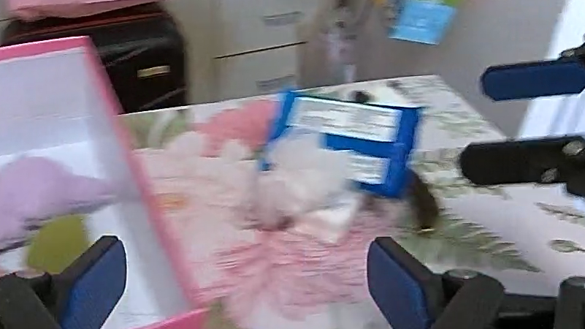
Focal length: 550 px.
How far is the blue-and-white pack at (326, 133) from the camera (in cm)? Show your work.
Actual size ≈ 12.0 cm
Endpoints: (275, 121), (410, 154)
Apparent size = sqrt((410 - 275)^2 + (154 - 121)^2) = 139 px
Depth = focal length * actual size / apparent size = 550 * 12.0 / 139 = 47.5 cm
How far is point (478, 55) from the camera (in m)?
0.949
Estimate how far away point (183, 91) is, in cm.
103.6
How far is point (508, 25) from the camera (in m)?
0.861
